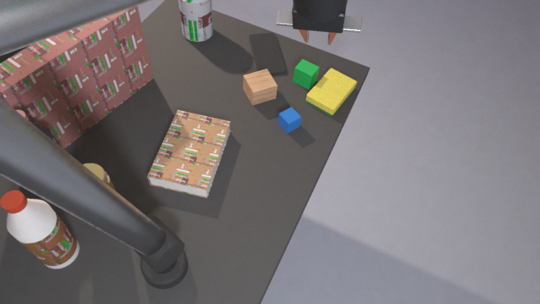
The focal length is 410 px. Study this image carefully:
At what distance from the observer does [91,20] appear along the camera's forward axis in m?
0.286

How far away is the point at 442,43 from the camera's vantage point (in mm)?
2346

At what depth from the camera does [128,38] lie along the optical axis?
2.772ft

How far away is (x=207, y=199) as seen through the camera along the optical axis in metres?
0.813

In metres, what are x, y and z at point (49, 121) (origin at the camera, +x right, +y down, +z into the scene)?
(-0.417, -0.058, 0.783)

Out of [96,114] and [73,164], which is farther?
[96,114]

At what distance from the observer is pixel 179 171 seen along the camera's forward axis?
2.647 feet

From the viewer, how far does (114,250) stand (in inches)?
29.27

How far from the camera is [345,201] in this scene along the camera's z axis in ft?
5.665

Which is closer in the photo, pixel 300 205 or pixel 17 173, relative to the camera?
pixel 17 173

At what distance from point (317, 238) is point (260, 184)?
0.855m

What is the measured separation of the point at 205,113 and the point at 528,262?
145.7cm

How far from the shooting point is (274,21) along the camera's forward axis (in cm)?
235.0

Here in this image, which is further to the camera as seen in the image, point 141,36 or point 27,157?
point 141,36

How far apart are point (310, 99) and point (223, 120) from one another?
0.213 meters

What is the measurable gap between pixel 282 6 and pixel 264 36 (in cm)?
145.7

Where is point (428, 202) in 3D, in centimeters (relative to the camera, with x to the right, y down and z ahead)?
(67.0, 21.6, 175.2)

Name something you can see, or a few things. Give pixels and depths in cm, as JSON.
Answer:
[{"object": "sponge", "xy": [331, 91], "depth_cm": 96.4}, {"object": "block", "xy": [305, 74], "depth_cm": 96.7}, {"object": "bottle", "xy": [40, 230], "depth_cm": 61.1}]
